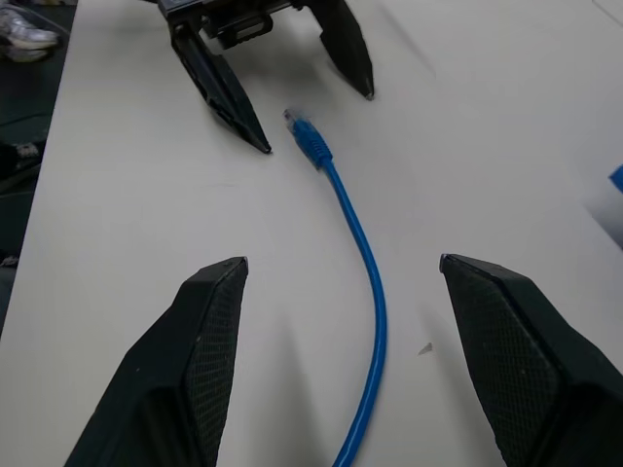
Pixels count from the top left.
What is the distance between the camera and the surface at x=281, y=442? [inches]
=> 5.4 in
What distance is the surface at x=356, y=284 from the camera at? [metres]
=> 0.172 m
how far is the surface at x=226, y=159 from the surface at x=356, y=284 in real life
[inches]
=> 4.0 in
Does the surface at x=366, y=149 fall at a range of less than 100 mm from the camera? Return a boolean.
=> False
